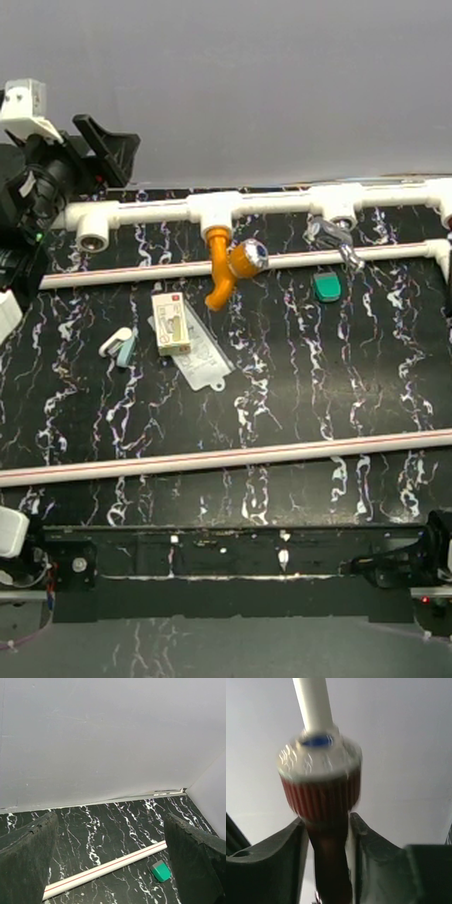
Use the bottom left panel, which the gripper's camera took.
the green block at 161,870 width (real) = 49 millimeters
distance camera to the red-striped white rail at 105,869 = 513 millimeters
